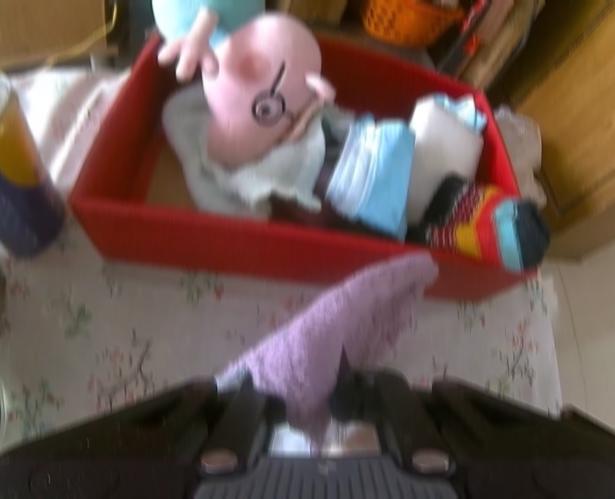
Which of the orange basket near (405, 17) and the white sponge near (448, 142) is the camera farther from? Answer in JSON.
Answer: {"result": "orange basket"}
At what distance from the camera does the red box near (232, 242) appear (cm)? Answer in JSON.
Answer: {"result_cm": 17.8}
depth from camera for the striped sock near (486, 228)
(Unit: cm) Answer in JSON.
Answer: {"result_cm": 17.8}
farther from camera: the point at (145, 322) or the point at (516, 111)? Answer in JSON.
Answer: {"result": "point at (516, 111)"}
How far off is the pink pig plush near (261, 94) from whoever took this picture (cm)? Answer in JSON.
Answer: {"result_cm": 19.7}
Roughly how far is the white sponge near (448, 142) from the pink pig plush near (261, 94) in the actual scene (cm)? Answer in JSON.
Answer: {"result_cm": 12.8}
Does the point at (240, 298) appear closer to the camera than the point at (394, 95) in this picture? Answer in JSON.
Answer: {"result": true}
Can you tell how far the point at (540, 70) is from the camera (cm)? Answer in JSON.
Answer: {"result_cm": 60.2}
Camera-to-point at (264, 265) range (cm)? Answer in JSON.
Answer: {"result_cm": 20.2}
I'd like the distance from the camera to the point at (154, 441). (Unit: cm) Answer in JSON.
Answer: {"result_cm": 6.2}
